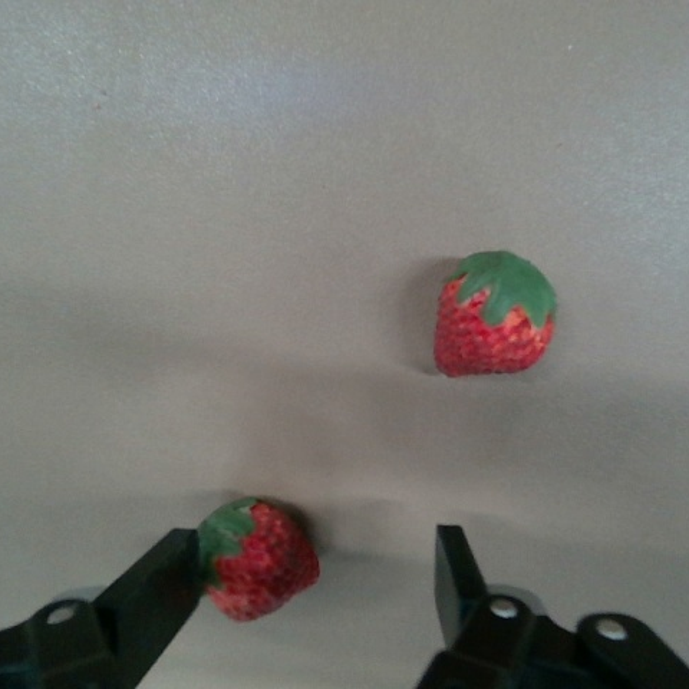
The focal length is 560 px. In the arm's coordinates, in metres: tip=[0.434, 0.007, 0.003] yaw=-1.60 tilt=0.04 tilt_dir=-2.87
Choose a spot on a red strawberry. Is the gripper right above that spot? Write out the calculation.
Red strawberry: at (259, 559)
Spot straight below the gripper: (321, 533)
Error right in the image ≈ -0.016 m
Error up in the image ≈ 0.003 m
Image right, in the arm's axes = (cos(yaw), sin(yaw)) = (cos(-1.60), sin(-1.60)) = (-0.029, -1.000)
Image up, in the arm's axes = (-sin(yaw), cos(yaw)) = (1.000, -0.029)
Move = error right × image right + error up × image up = -0.016 × (-0.029, -1.000) + 0.003 × (1.000, -0.029) = (0.003, 0.016) m
New position = tip + move = (0.434, 0.007) + (0.003, 0.016) = (0.437, 0.023) m
Distance to move = √(0.003² + 0.016²) = 0.016 m
Lined up (within 0.02 m)? 0.016 < 0.02, so yes
